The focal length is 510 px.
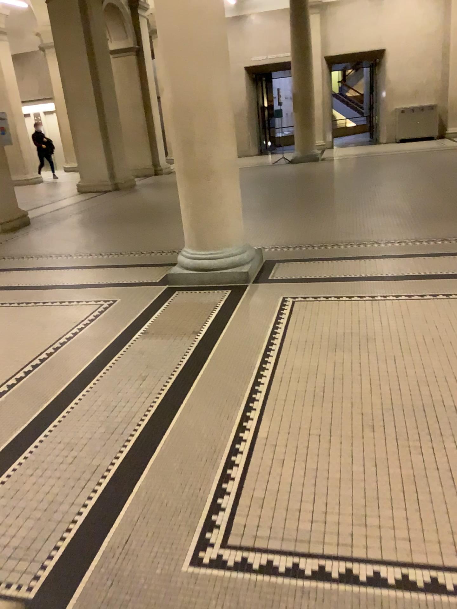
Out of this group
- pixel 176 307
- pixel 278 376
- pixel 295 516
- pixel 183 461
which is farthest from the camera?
pixel 176 307

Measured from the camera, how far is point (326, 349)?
289 cm

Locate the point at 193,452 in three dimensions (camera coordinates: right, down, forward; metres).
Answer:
(-0.15, 0.65, 2.13)

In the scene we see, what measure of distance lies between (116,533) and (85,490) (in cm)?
29

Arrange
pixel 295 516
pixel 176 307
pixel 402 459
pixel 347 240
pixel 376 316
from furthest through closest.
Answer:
pixel 347 240 → pixel 176 307 → pixel 376 316 → pixel 402 459 → pixel 295 516

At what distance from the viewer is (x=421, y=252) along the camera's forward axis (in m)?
4.47

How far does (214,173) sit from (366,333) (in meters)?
1.81

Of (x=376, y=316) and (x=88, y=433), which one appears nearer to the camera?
(x=88, y=433)

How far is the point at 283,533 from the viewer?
1.67 meters

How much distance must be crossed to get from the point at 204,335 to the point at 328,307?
89 centimetres

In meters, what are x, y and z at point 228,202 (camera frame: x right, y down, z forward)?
(0.01, -0.79, 4.18)

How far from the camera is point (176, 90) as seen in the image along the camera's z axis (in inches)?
155

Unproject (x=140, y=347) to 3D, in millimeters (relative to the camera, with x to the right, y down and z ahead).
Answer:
(-548, 312, 3191)

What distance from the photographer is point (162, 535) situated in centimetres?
171

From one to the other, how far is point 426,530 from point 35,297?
365 centimetres

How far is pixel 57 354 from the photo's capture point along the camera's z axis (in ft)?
10.5

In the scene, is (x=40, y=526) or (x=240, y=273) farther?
(x=240, y=273)

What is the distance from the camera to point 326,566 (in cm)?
153

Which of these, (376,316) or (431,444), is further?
(376,316)

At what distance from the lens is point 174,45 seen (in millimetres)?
3795

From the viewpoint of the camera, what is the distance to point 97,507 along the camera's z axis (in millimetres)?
1848

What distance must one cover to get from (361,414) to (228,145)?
2537mm

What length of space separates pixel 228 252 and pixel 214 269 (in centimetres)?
19
